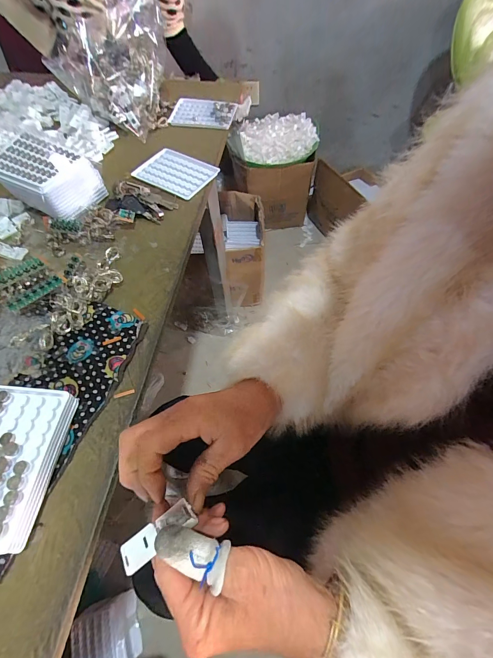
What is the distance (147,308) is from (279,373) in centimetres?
20.3

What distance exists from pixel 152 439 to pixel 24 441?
14.7cm

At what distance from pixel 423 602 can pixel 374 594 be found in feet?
0.130

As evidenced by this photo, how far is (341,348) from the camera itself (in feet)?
0.897

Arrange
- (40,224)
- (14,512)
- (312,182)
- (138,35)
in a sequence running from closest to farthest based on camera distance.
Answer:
(14,512) → (40,224) → (138,35) → (312,182)

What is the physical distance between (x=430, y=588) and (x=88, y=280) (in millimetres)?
439

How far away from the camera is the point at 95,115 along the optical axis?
2.032 feet

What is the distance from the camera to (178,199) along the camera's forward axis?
48.9cm

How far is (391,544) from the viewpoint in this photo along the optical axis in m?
0.212

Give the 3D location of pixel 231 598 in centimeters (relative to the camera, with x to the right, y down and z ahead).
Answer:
(-0.9, 17.0, 19.0)

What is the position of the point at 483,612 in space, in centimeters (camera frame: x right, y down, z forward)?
(11.6, 13.9, 14.8)

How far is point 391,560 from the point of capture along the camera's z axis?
204 millimetres

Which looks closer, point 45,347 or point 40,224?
point 45,347

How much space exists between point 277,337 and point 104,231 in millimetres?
315

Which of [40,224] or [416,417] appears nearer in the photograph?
[416,417]

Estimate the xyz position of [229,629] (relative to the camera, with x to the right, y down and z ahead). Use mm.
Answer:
(-10, 184, 185)

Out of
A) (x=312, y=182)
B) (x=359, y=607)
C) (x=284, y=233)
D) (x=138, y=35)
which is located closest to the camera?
(x=359, y=607)

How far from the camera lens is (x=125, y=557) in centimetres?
21.6

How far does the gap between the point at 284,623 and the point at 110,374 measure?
0.862ft

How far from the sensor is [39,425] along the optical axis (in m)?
0.284

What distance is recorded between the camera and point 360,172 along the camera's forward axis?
1389 mm

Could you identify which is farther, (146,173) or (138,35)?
(138,35)

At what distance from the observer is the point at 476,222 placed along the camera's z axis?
175mm
